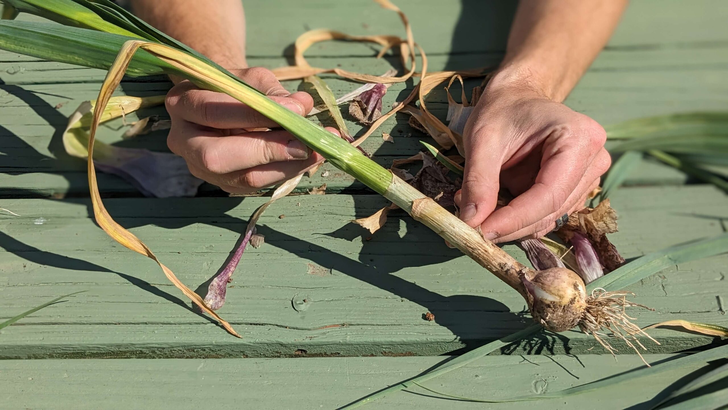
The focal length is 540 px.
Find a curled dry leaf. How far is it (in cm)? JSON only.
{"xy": [92, 184], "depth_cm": 31.9}
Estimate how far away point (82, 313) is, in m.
0.376
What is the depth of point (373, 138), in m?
0.460
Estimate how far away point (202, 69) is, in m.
0.326
